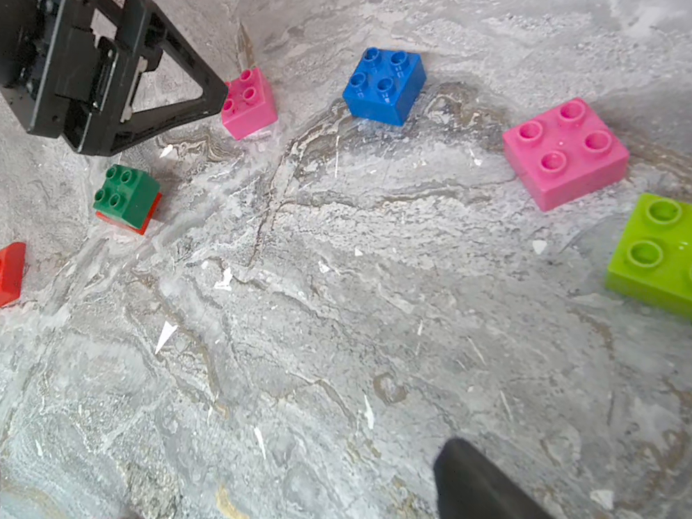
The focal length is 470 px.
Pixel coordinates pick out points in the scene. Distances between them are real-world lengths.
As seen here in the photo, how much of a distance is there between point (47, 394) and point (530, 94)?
33.7cm

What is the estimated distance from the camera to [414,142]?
26.8 cm

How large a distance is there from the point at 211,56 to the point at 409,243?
22.2cm

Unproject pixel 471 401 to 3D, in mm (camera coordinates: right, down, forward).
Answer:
(47, 53, 221)

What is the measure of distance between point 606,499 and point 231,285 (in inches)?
7.13

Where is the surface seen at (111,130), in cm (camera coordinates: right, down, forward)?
(-11.0, -5.6, 19.6)

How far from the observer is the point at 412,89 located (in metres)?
0.266

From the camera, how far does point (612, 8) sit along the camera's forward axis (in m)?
0.258

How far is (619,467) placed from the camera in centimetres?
20.2

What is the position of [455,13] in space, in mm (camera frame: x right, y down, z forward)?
(61, -136, 288)

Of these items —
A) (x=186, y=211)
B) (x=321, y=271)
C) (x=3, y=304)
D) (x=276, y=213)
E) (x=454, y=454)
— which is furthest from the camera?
(x=3, y=304)

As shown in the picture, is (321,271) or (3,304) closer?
(321,271)

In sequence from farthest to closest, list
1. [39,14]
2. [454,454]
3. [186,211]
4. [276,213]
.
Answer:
[186,211], [276,213], [39,14], [454,454]

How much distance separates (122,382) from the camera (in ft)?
0.906

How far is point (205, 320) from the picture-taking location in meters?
0.272

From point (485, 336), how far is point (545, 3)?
16.9 centimetres

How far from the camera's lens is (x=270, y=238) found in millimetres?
278

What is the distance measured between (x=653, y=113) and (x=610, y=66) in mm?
29

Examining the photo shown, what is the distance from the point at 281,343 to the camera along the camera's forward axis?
0.254 meters

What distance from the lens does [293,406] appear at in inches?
9.50

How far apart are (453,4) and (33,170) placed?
38.2cm

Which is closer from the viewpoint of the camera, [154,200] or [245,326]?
[245,326]

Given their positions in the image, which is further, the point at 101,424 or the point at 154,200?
the point at 154,200
